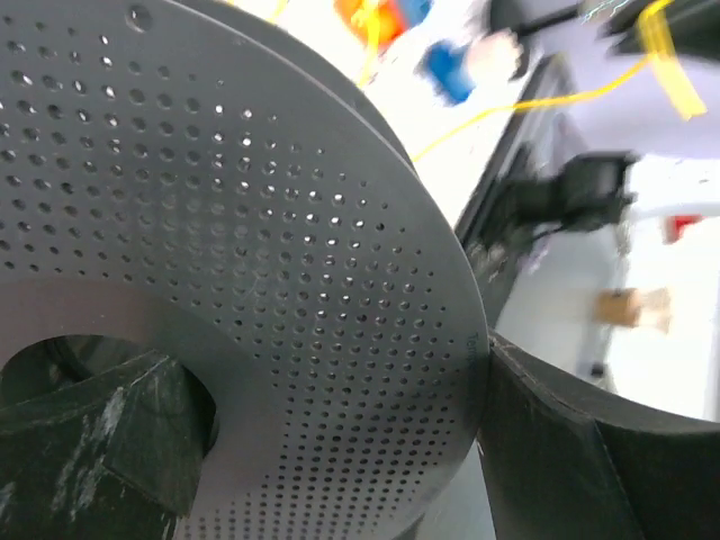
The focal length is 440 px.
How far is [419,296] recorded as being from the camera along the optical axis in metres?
0.100

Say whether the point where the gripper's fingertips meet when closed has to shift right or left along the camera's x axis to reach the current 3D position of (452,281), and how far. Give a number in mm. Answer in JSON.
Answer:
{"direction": "right", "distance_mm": 26}

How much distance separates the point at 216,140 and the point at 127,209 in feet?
0.071

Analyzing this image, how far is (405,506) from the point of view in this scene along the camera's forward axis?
128 millimetres

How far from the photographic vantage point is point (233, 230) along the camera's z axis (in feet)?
0.286

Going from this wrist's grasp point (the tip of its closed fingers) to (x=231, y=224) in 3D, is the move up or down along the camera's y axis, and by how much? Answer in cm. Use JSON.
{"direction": "up", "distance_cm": 2.9}

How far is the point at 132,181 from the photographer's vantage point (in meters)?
0.081

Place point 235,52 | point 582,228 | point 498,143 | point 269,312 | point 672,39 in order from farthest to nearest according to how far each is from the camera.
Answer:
point 498,143 → point 582,228 → point 672,39 → point 269,312 → point 235,52

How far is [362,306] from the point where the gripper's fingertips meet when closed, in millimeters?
52

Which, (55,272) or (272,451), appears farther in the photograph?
(272,451)

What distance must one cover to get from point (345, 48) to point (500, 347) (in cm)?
35.8

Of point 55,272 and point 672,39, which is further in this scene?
point 672,39

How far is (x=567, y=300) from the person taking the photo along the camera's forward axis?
0.828 metres

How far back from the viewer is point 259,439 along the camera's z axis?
0.111 meters

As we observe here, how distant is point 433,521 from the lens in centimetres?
49.1

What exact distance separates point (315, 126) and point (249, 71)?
0.048 ft

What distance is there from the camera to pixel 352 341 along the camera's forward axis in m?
0.102

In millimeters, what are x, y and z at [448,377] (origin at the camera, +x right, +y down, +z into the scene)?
(21, 25, 110)

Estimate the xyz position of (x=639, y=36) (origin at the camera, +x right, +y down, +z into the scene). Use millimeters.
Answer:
(116, -100, 182)

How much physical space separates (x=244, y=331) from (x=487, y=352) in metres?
0.063

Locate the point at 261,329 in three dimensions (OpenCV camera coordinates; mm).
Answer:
(-22, 12, 97)

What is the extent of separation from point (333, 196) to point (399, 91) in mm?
406

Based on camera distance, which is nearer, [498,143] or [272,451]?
[272,451]

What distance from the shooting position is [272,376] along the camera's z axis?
0.103 m

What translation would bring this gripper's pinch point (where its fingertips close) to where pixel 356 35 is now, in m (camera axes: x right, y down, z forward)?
(0.000, -0.238, 0.251)

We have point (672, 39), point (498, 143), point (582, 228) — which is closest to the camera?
point (672, 39)
